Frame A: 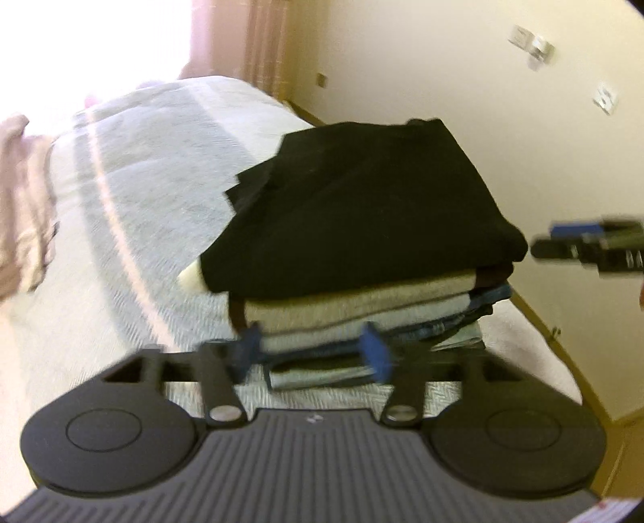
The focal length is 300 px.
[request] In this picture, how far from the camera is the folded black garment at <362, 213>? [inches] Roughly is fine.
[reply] 10 in
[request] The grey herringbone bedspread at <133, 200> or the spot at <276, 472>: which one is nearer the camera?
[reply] the spot at <276, 472>
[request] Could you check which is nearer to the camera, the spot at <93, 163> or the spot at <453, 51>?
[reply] the spot at <93, 163>
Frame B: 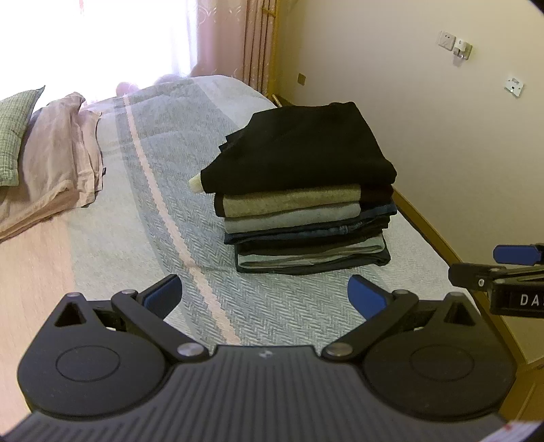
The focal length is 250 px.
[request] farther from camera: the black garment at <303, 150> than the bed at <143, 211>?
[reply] no
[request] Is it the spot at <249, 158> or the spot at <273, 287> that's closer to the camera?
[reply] the spot at <249, 158>
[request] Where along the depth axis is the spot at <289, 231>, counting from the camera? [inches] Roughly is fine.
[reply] 17 in
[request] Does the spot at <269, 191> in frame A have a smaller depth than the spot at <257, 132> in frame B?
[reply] yes
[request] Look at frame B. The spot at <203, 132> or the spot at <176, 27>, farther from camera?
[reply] the spot at <176, 27>
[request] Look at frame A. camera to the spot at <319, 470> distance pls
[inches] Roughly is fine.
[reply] 2 in
